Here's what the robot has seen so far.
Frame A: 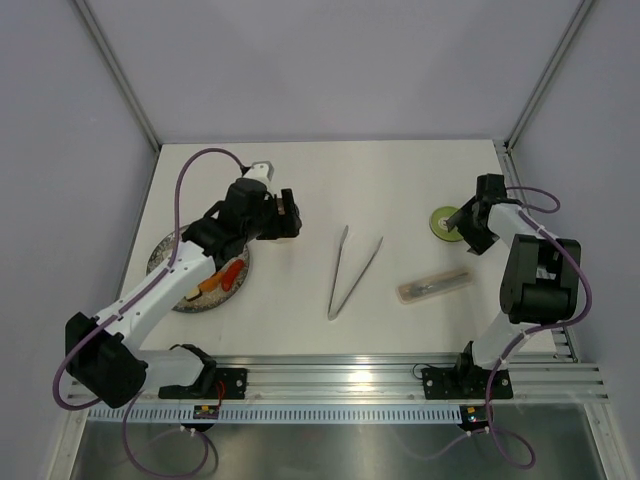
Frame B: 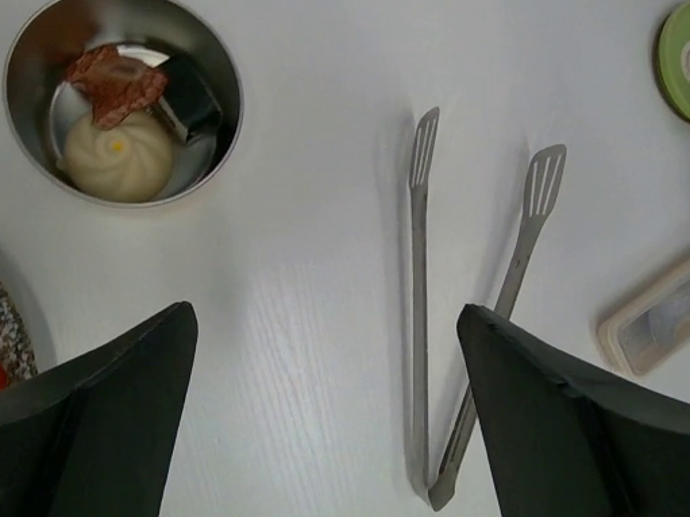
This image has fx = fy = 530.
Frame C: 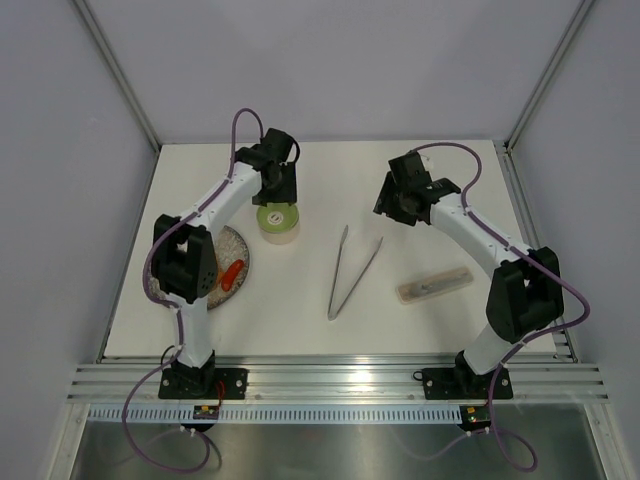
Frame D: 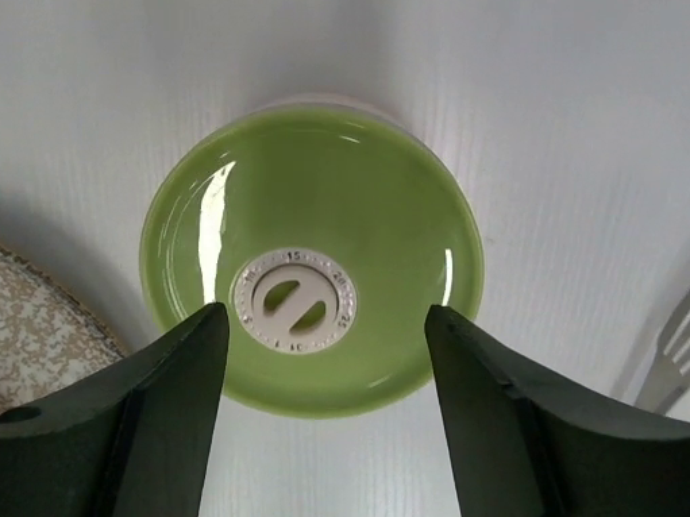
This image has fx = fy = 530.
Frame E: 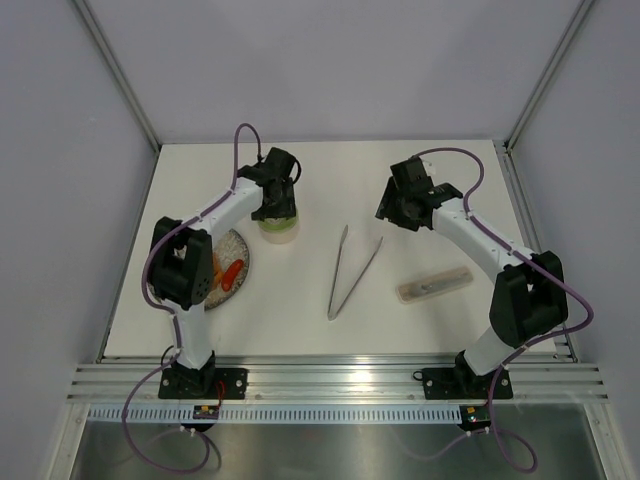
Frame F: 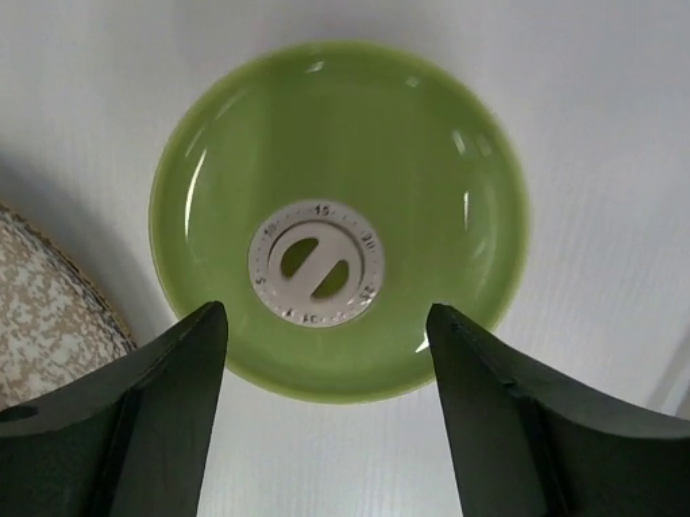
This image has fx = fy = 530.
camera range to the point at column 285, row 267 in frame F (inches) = 6.3
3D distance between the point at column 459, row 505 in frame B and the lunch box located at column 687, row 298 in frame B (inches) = 10.0
